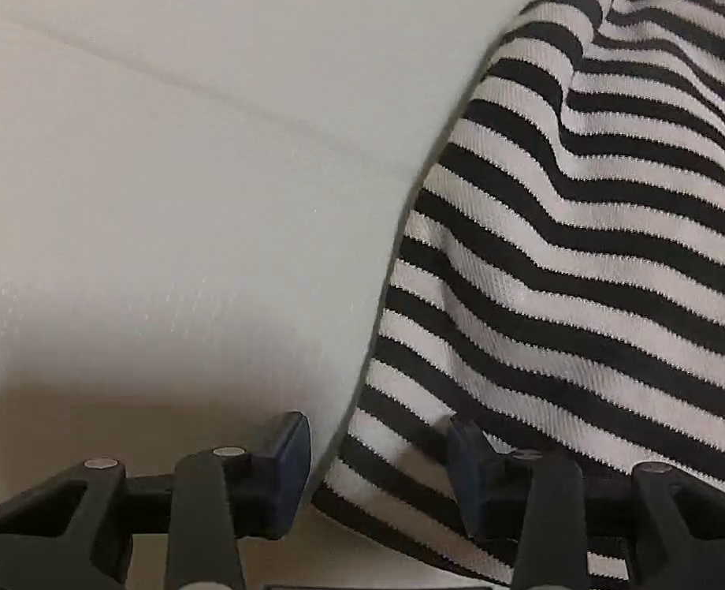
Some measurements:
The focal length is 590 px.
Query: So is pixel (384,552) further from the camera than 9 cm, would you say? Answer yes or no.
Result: Yes
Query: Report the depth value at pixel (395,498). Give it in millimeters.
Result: 163 mm.
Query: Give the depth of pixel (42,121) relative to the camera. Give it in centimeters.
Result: Its depth is about 16.5 cm.
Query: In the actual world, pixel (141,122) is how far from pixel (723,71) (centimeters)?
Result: About 21.3 cm, straight-line.
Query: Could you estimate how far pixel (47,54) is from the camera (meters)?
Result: I'd say 0.167 m.
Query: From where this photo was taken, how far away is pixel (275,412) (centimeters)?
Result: Around 17.8 cm.
